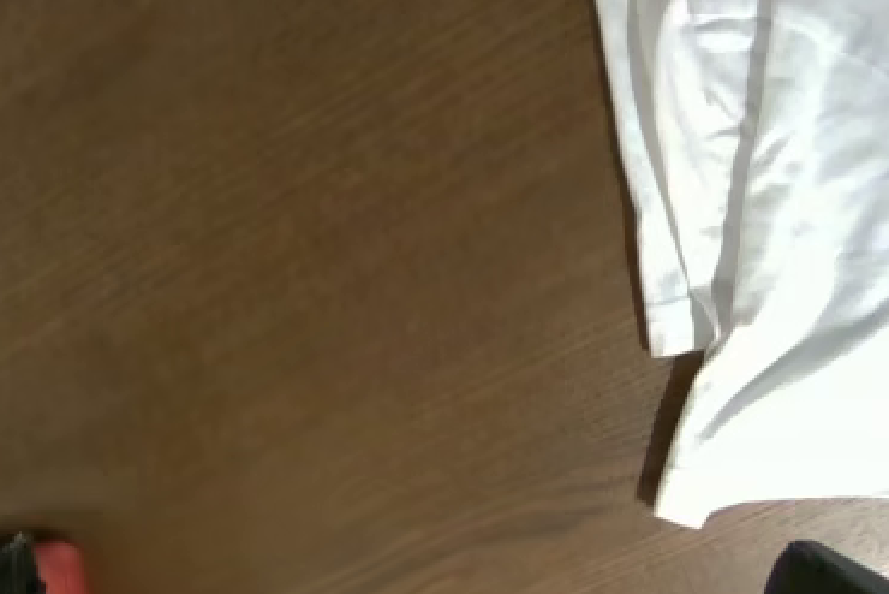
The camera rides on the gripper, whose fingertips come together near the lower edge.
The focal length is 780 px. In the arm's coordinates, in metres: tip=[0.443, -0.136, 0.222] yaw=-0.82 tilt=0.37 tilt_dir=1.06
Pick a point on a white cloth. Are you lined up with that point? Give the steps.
White cloth: pixel (887, 20)
Spot straight below the gripper: (472, 331)
Offset right in the image ≈ 0.151 m
Offset up in the image ≈ 0.119 m
Image right, in the arm's axes = (cos(yaw), sin(yaw)) = (cos(-0.82), sin(-0.82)) = (0.682, -0.731)
Image up, in the arm's axes = (-sin(yaw), cos(yaw)) = (0.731, 0.682)
Move = offset right × image right + offset up × image up = 0.151 × (0.682, -0.731) + 0.119 × (0.731, 0.682) = (0.190, -0.029) m
Target = tip + move = (0.443, -0.136) + (0.190, -0.029) = (0.633, -0.165) m
Length of the move = √(0.190² + (-0.029)²) = 0.192 m
Lined up (within 0.02 m)? 0.192 ≥ 0.02, so no
